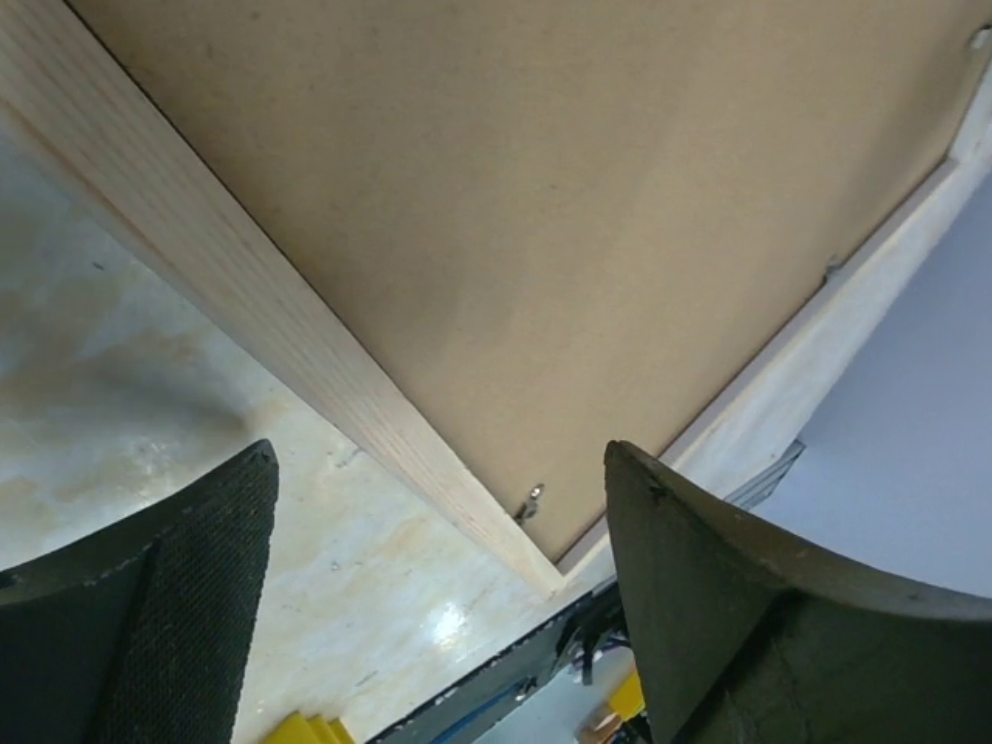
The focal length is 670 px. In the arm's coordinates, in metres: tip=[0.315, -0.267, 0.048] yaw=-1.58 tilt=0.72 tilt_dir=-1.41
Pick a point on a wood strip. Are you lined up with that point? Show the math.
Wood strip: pixel (8, 53)
Where the gripper would land if lowered vertically: (371, 394)
Error right in the picture ≈ -0.047 m
Error up in the picture ≈ 0.090 m
Picture right, in the arm's axes = (cos(yaw), sin(yaw)) = (cos(-1.58), sin(-1.58)) = (-0.009, -1.000)
Picture up, in the arm's axes = (-sin(yaw), cos(yaw)) = (1.000, -0.009)
Move = error right · picture right + error up · picture up = -0.047 · (-0.009, -1.000) + 0.090 · (1.000, -0.009) = (0.090, 0.046) m
Target = tip + move = (0.315, -0.267) + (0.090, 0.046) = (0.405, -0.221) m
Length of the move = √(0.090² + 0.046²) = 0.101 m
Lined up (within 0.02 m)? 0.101 ≥ 0.02, so no
